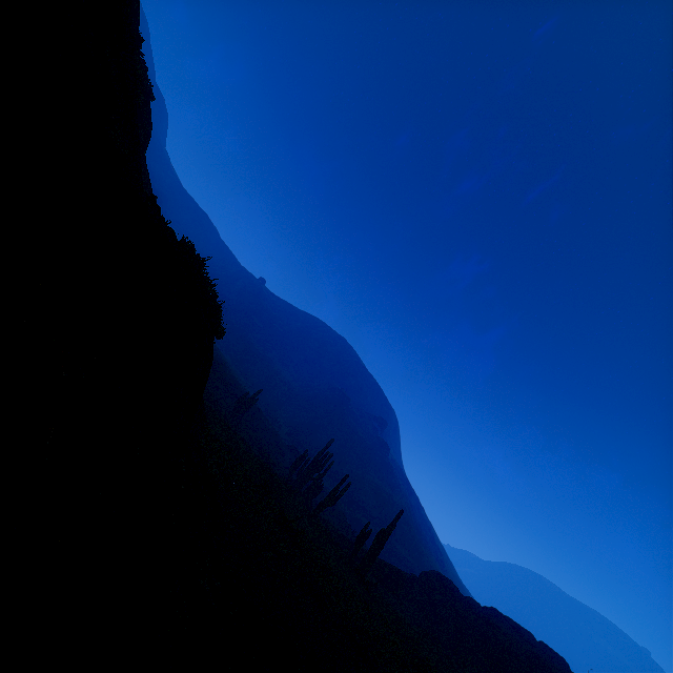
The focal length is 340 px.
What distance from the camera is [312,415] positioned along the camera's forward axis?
6944cm

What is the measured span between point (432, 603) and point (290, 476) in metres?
14.3

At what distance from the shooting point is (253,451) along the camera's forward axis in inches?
1052

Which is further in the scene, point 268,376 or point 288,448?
point 268,376

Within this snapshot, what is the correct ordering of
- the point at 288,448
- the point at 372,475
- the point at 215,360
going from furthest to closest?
the point at 372,475, the point at 288,448, the point at 215,360

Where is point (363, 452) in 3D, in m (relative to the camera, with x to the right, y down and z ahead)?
(5.49, 23.80, 68.94)

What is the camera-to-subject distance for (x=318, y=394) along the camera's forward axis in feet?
260

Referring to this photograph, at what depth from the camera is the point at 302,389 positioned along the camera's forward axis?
258ft

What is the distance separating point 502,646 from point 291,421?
1884 inches

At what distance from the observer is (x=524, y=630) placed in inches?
987

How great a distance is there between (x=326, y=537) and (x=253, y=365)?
53417mm

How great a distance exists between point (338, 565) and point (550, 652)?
21721 millimetres

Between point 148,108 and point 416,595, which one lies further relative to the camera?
point 416,595

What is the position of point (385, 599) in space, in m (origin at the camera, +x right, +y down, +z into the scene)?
(2.60, 13.99, 17.88)

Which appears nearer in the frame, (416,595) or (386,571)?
(386,571)

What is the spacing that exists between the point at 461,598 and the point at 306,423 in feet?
142

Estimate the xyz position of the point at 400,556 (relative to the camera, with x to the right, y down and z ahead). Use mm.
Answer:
(9707, 33614, 51344)

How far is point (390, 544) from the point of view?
2045 inches

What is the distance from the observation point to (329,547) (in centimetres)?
1705

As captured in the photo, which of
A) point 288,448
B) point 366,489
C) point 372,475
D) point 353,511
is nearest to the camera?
point 288,448

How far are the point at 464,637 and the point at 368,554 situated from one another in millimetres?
11382

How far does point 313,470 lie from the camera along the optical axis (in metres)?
30.3

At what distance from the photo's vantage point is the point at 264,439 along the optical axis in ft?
137
